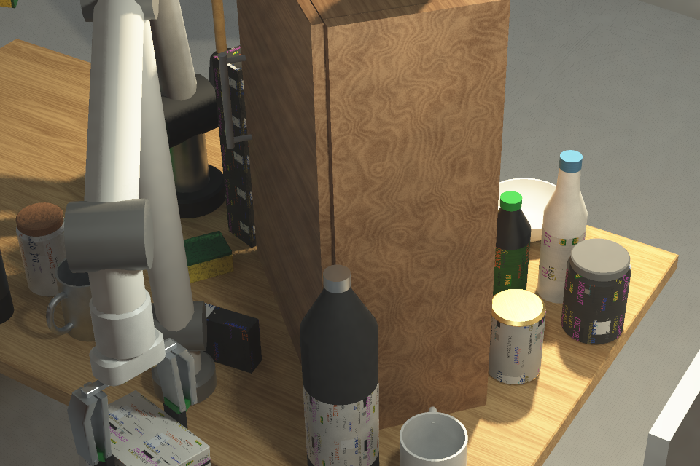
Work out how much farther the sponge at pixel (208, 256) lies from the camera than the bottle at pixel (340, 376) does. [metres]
0.44 meters
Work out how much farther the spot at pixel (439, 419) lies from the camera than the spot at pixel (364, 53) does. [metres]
0.22 meters
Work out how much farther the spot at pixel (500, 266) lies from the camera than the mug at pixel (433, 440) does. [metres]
0.24 meters
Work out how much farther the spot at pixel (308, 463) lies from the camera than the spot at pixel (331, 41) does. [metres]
0.27 meters
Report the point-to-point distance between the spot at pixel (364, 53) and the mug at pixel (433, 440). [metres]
0.50 meters
